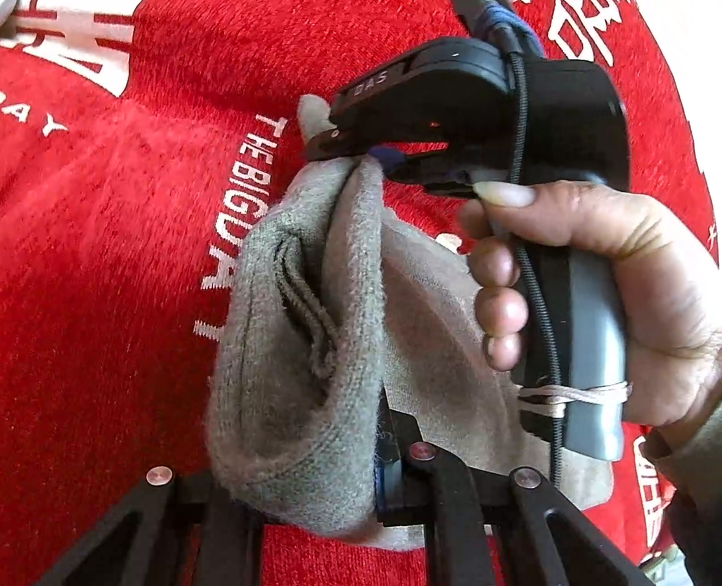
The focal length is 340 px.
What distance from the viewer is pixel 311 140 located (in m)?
0.201

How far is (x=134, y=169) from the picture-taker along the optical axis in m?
0.177

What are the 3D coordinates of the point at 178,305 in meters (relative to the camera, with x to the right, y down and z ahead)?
(-0.082, 0.006, 0.137)

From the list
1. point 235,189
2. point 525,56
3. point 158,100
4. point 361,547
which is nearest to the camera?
point 525,56

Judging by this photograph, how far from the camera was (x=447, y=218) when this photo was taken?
379 millimetres

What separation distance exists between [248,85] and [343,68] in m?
0.090

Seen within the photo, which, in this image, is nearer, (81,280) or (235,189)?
(81,280)

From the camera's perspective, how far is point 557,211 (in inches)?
3.56

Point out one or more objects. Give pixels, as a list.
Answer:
- small grey knit garment (297,341)

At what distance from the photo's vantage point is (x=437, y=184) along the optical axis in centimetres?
18.6

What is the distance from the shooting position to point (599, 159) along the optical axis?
0.080 metres

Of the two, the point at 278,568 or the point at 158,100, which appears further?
the point at 158,100

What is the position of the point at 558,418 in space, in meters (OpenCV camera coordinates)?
(0.066, 0.041, 0.093)

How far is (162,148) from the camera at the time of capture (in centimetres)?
21.4

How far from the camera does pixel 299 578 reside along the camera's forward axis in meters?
0.090

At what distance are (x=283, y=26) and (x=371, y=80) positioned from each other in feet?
0.621

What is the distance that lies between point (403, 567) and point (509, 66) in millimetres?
204

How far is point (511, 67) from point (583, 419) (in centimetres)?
12.0
